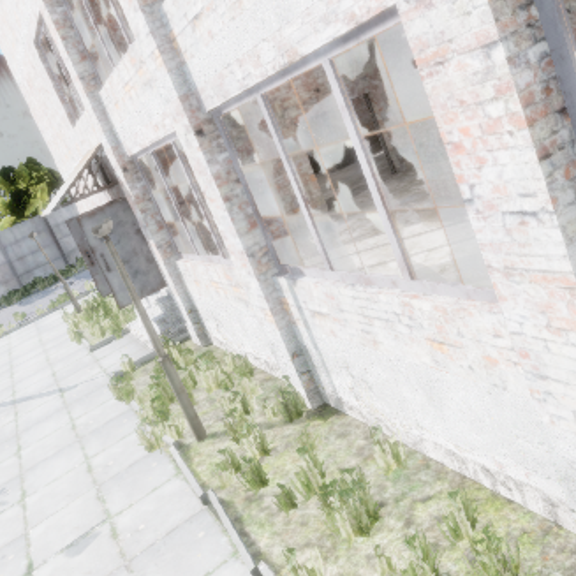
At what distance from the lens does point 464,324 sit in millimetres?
4450

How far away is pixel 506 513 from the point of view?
502 centimetres

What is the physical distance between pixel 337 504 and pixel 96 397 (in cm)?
754

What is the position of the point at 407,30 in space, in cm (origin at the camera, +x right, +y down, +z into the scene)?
(69, -150, 316)

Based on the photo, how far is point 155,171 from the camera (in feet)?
35.7

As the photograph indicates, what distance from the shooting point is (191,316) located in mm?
11521

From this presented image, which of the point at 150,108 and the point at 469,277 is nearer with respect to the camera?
the point at 469,277

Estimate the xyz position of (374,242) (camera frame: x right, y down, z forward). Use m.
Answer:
(1.42, -0.81, 9.48)

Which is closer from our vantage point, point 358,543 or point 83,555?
point 358,543

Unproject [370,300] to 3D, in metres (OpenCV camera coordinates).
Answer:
(0.78, 0.09, 5.45)

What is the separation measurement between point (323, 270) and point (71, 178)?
8.11m

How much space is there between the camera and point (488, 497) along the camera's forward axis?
525cm

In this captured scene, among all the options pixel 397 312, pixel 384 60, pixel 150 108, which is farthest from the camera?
pixel 384 60

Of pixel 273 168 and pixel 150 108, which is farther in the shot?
pixel 273 168

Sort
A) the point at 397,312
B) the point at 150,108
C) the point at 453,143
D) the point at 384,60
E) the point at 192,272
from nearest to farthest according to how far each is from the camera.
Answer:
1. the point at 453,143
2. the point at 397,312
3. the point at 150,108
4. the point at 192,272
5. the point at 384,60

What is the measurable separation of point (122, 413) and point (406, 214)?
6241mm

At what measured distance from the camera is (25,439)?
10.8 m

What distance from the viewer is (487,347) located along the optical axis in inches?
172

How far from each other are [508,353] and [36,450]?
881cm

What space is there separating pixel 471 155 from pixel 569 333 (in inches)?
45.8

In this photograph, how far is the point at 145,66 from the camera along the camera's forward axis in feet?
24.5

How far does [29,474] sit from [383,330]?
22.5 feet

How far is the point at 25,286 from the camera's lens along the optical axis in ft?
102
